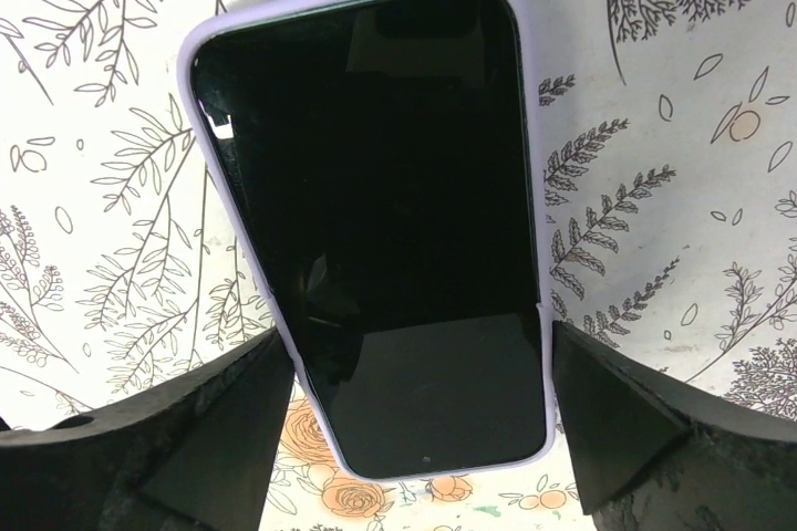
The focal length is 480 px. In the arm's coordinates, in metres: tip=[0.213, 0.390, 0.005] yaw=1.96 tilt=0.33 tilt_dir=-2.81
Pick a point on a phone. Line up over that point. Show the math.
Phone: pixel (359, 100)
Where the gripper would land: (421, 329)
Gap right in the image ≈ -0.013 m
Gap up in the image ≈ 0.071 m
Image right, in the arm's axes = (cos(yaw), sin(yaw)) = (cos(1.96), sin(1.96)) = (-0.379, 0.925)
Image up, in the arm's axes = (-sin(yaw), cos(yaw)) = (-0.925, -0.379)
Move = gap right · image right + gap up · image up = -0.013 · (-0.379, 0.925) + 0.071 · (-0.925, -0.379) = (-0.061, -0.039) m
Target = tip + move = (0.213, 0.390) + (-0.061, -0.039) = (0.152, 0.351) m
Length of the move = √((-0.061)² + (-0.039)²) = 0.072 m
Already lined up (within 0.02 m)? 0.072 ≥ 0.02, so no
